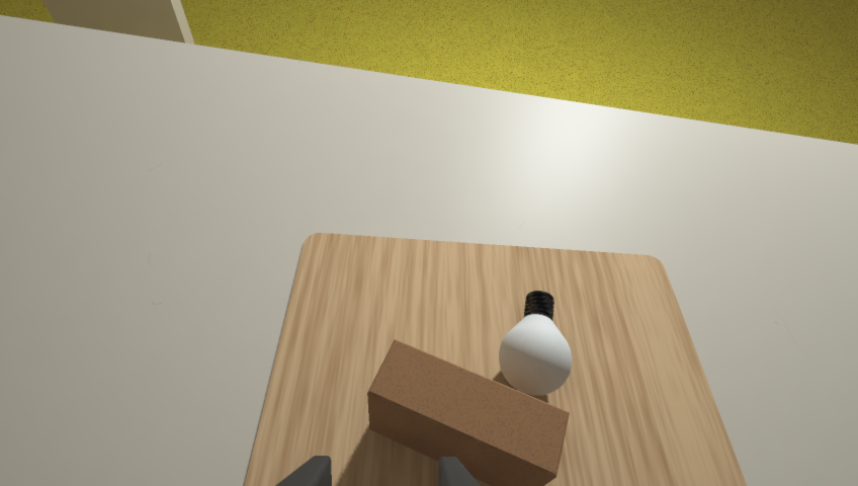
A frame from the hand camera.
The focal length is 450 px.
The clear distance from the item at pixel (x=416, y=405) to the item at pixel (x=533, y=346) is 1.8 centimeters.
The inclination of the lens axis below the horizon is 51 deg.
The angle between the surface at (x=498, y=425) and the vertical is 90 deg.
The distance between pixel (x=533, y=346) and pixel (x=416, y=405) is 7.2 centimeters.
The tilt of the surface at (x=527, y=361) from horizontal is 41 deg.
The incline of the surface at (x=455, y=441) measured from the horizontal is 90 deg.
